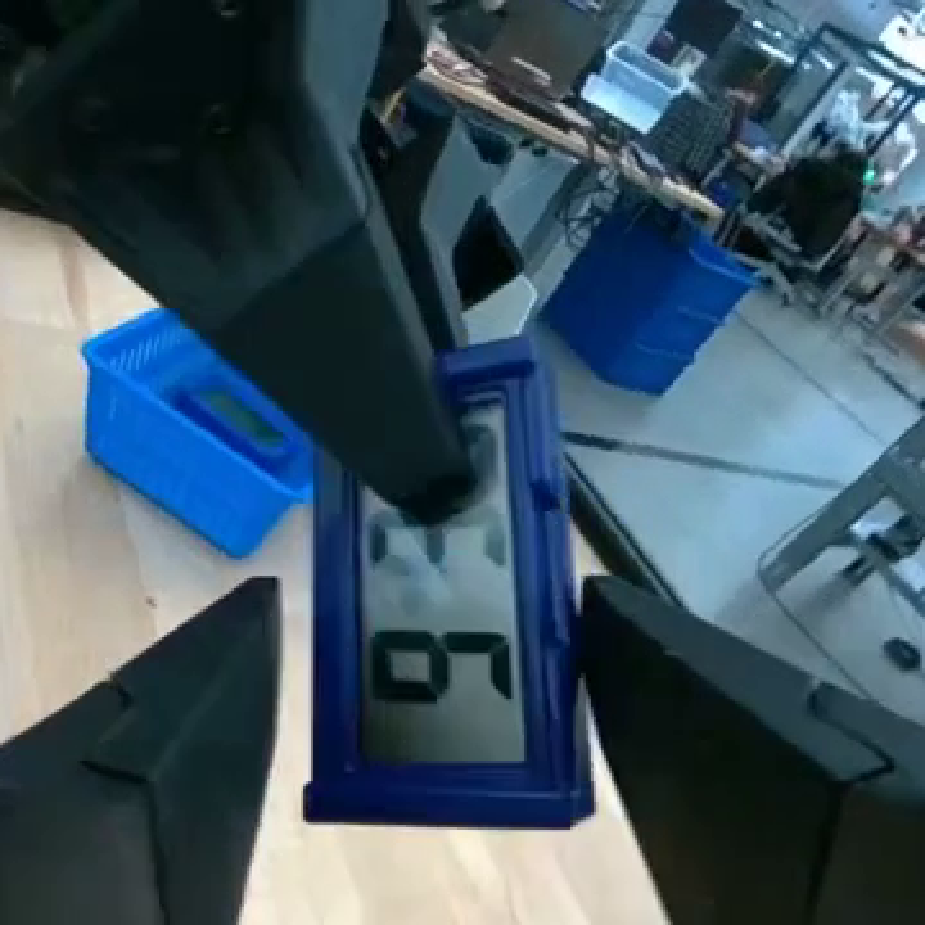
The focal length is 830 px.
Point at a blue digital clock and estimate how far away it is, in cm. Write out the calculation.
Pixel: (450, 746)
Endpoints: (314, 581), (571, 581)
Apparent size = 571 - 314 = 257 px
Actual size: about 3.3 cm
Depth = focal length * actual size / apparent size = 830 * 3.3 / 257 = 10.7 cm
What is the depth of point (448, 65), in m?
2.384
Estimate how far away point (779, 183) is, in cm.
521.2
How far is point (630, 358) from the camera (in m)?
3.307
